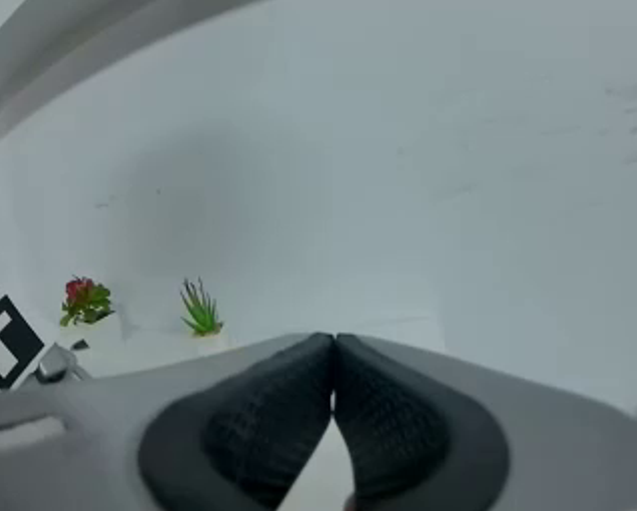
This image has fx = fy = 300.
> I want to know how far the point at (595,123) is from the camera. Answer in inches.
12.9 inches
> Guess how far the point at (477,239) is from the lens. Answer in inches.
16.9 inches
> What is the range offset of the point at (125,287) behind the point at (443,69) in inches?
10.6 inches
> How far into the scene is the point at (229,107), counting from the camera in inches?
18.0 inches
